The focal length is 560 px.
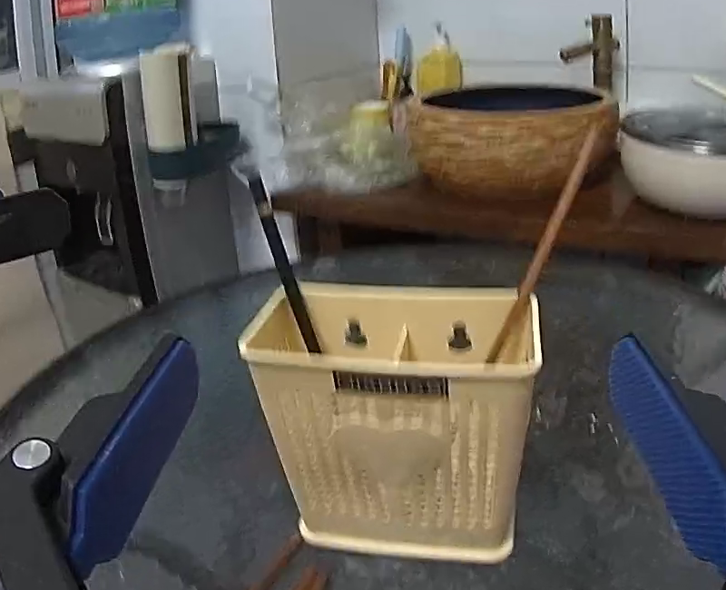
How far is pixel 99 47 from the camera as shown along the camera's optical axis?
888 millimetres

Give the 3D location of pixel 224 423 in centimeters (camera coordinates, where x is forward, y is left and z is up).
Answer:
(46.2, 11.8, -11.3)

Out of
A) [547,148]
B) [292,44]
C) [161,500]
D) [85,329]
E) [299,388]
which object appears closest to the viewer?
[299,388]

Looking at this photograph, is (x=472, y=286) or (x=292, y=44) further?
(x=292, y=44)

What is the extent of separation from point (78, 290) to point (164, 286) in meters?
0.241

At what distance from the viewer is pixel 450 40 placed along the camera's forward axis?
117.5 cm

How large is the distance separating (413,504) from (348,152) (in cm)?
79.9

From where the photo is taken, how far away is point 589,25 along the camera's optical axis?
3.323ft

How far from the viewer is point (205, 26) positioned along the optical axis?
0.997 meters

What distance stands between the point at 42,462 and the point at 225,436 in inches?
15.12

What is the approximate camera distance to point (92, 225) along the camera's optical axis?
1045 millimetres

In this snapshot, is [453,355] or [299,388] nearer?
[299,388]

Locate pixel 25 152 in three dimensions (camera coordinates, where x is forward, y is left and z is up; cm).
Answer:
(100.7, 72.5, 26.5)

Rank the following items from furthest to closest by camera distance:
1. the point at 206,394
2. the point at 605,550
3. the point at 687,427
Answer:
1. the point at 206,394
2. the point at 605,550
3. the point at 687,427

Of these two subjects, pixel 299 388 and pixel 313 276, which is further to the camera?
pixel 313 276

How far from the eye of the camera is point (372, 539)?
333 mm

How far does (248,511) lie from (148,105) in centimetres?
73.3

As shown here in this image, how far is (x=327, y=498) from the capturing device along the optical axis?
318 millimetres

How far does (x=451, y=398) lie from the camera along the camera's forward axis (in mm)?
253

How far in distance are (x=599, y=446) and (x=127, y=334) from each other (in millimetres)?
490

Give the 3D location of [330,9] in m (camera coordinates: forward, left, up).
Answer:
(1.068, 0.075, 0.596)

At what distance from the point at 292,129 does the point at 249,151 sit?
0.115 meters

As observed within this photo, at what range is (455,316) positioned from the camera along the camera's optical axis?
0.311m
